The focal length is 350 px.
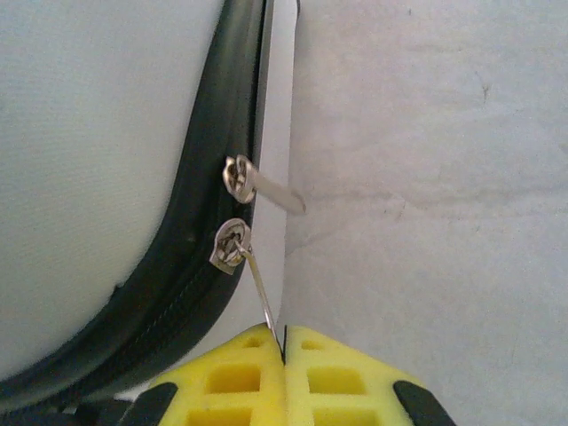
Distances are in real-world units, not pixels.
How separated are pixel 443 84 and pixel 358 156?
3.46 inches

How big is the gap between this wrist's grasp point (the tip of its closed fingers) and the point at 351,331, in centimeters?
9.0

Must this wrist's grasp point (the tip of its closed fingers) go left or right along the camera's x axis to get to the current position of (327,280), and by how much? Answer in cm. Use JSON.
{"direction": "right", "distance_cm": 2.4}

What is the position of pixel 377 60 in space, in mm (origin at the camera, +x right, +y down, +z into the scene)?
(81, -127, 288)

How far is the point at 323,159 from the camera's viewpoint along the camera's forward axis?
9.55 inches

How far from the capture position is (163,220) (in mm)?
81

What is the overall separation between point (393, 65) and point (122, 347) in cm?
28.1

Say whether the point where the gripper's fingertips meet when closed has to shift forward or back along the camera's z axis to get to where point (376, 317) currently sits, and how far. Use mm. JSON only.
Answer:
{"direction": "forward", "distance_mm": 81}

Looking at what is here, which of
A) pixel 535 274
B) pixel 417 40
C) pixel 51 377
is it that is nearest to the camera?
pixel 51 377

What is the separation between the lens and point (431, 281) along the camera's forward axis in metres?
0.176

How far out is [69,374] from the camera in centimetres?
7.7

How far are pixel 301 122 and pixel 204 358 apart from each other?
225 mm

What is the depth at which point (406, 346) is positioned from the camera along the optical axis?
163 mm

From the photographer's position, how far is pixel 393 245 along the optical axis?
0.633 ft

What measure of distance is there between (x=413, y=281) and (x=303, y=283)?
0.058 meters

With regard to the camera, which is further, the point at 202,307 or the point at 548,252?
the point at 548,252

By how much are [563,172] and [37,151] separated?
0.778 feet

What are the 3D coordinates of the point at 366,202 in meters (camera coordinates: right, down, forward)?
(0.053, -0.007, 0.213)

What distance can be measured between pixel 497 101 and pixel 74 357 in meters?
0.267

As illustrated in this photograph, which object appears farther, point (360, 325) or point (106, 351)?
point (360, 325)

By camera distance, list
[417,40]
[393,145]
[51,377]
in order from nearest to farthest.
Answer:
[51,377]
[393,145]
[417,40]

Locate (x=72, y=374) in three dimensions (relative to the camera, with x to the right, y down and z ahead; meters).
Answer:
(-0.046, 0.036, 0.077)

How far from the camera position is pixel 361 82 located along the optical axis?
0.277 metres

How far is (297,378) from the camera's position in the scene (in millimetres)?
65

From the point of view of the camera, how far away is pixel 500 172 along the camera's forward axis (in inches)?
7.88

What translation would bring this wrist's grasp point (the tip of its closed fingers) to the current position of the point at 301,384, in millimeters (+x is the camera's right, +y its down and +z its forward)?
(2, -4, -30)

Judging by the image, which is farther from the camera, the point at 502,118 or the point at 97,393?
the point at 502,118
